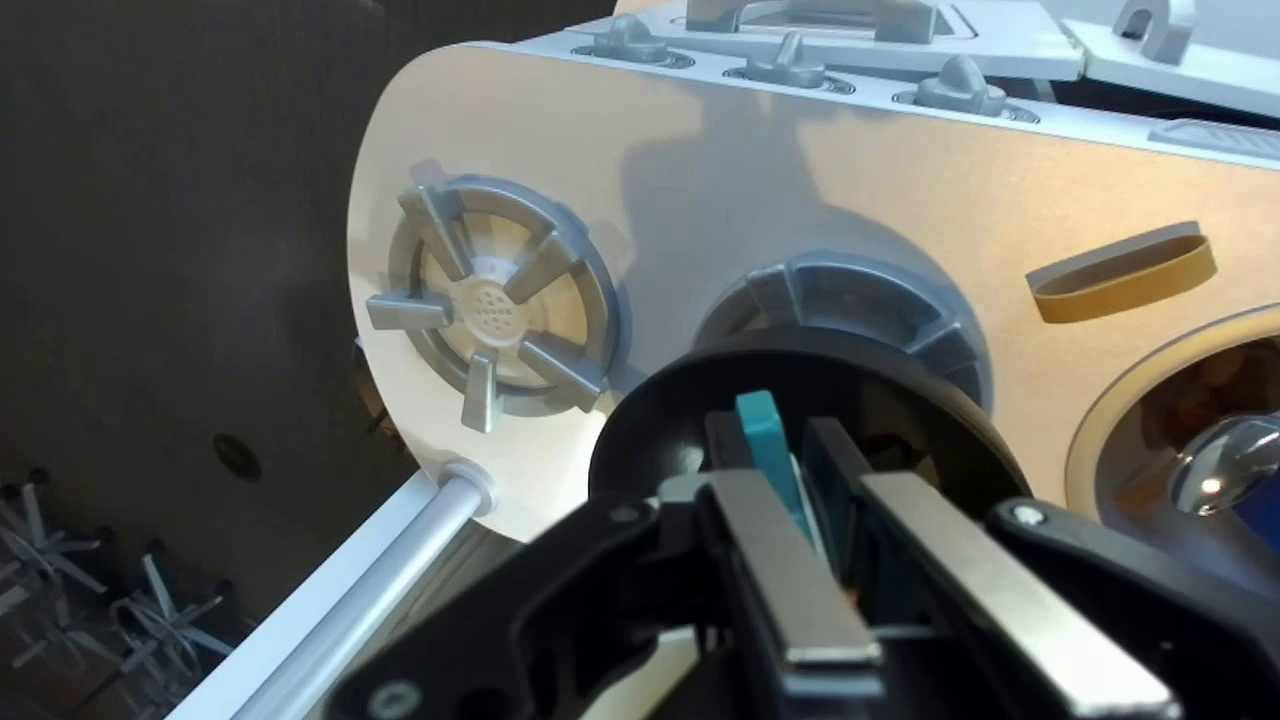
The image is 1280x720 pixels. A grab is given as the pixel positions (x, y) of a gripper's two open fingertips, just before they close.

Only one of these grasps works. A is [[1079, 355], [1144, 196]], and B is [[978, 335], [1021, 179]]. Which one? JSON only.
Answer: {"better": "A", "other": "misses"}

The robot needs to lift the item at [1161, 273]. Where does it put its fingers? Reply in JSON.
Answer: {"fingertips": [[1101, 239], [1135, 321]]}

